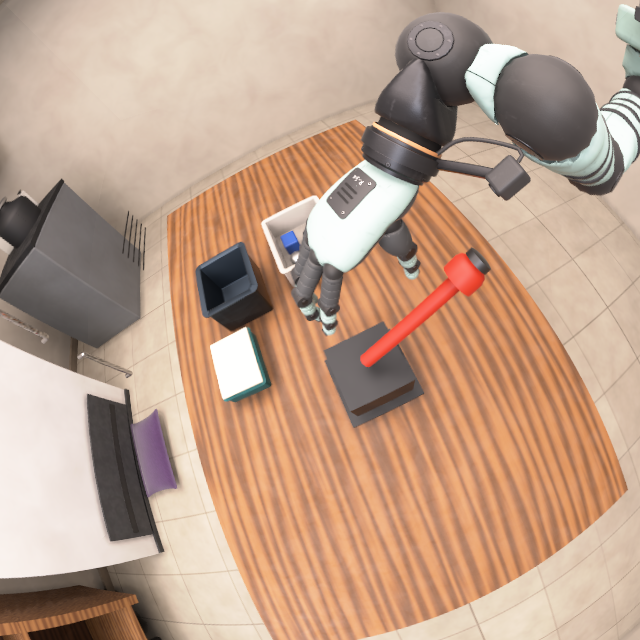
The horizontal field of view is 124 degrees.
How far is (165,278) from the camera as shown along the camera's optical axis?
2.284 m

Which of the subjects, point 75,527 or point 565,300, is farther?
point 565,300

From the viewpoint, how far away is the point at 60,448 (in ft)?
3.621

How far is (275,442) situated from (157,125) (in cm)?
291.9

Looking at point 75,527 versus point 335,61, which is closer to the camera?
point 75,527

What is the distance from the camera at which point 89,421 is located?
4.589ft

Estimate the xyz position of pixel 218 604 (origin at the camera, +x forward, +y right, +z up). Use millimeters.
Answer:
(1134, -623, -1746)

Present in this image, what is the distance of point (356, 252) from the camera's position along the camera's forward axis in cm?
21.9

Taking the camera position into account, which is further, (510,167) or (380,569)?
(380,569)

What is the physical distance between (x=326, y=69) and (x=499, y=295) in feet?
9.470

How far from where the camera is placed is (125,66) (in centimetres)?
144.3

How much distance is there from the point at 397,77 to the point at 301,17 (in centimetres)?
296.2

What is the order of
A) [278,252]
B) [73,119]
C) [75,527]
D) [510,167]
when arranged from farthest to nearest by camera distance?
[73,119] → [75,527] → [278,252] → [510,167]

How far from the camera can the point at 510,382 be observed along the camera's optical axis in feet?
1.921

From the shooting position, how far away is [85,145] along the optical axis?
1.829 meters

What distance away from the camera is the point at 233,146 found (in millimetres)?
2618

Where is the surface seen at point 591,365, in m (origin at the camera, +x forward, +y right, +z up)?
(1.167, 1.547, -0.259)

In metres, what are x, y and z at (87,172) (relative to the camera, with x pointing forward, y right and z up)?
(2.056, -2.335, 1.481)

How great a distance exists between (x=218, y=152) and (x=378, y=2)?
2.307 meters

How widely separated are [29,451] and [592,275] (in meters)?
3.474

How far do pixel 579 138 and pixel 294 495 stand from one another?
76.1 centimetres

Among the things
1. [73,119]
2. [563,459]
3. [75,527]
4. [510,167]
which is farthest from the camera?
[73,119]

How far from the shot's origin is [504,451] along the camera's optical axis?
529 mm
